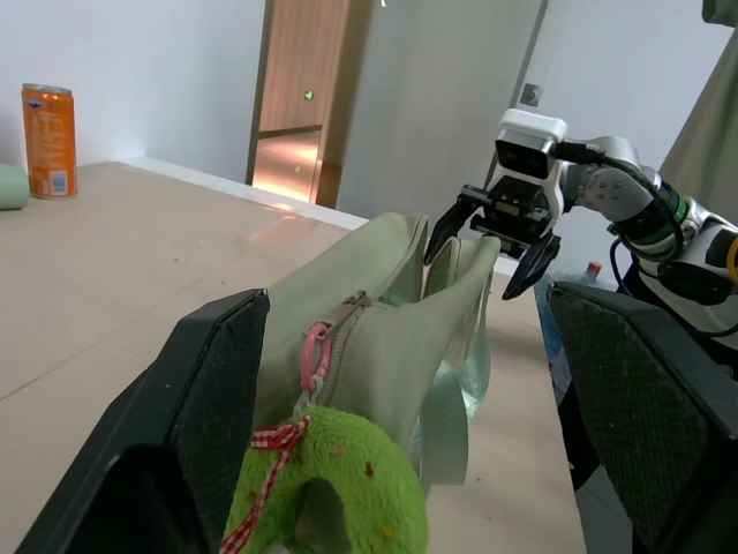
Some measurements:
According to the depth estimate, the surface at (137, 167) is 32 inches from the camera.
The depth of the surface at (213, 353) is 3 inches.
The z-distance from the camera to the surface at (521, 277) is 14 inches.
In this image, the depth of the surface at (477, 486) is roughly 12 inches.
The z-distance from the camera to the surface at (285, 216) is 30 inches.
